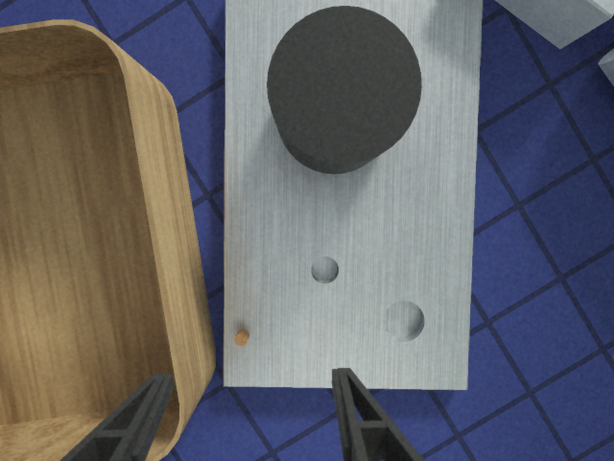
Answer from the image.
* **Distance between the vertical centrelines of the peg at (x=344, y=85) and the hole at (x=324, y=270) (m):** 0.073 metres
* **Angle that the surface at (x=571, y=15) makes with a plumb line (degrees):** 0°
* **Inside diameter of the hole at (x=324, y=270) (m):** 0.013 metres
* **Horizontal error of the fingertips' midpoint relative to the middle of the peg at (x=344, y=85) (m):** 0.090 metres
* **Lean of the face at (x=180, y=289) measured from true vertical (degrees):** 0°
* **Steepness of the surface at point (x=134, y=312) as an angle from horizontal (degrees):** 0°
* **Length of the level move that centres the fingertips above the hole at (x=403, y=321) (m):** 0.062 metres
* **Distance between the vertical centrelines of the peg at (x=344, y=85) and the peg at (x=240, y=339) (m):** 0.114 metres
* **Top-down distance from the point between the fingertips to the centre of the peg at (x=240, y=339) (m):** 0.026 metres
